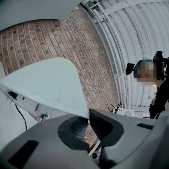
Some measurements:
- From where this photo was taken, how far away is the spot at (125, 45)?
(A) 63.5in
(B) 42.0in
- B
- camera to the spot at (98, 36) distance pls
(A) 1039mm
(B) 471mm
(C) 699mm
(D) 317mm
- A
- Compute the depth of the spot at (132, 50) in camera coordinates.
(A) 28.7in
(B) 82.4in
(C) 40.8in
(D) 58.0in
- C
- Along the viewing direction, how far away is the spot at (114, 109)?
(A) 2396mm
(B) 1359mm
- B
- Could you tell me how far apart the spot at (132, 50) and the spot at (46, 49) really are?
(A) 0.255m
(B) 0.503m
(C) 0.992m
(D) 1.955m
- D
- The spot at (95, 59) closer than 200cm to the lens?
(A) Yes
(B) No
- A
